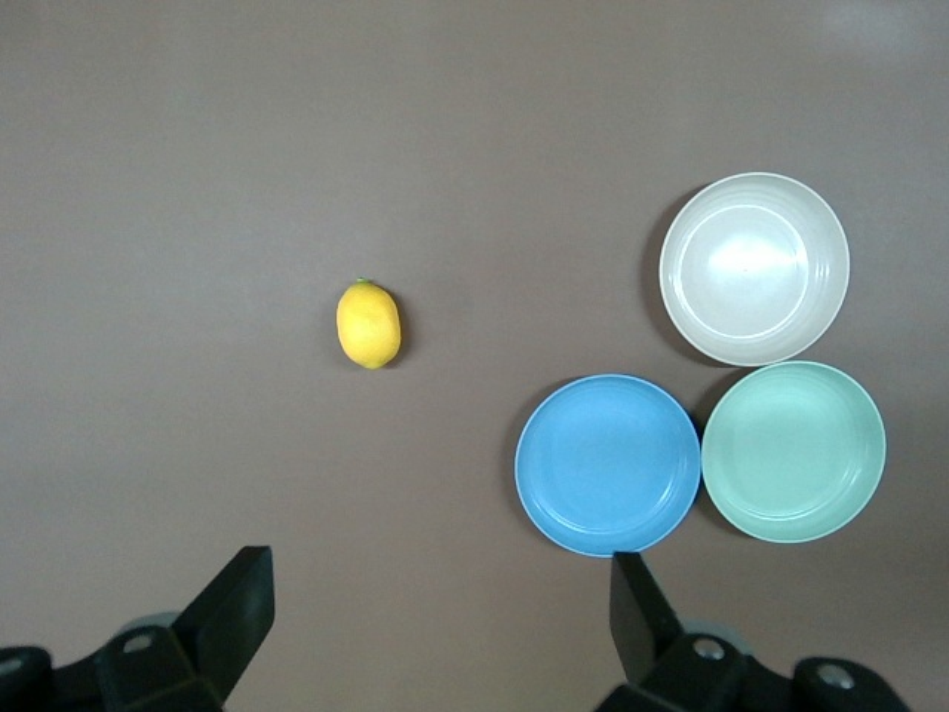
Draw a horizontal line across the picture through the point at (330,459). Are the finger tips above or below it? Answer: Below.
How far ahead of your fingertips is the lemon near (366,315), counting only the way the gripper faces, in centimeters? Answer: 40.3 cm.
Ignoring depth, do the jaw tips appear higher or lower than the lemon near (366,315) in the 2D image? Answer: Lower.
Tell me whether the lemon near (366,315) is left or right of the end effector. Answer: Left.
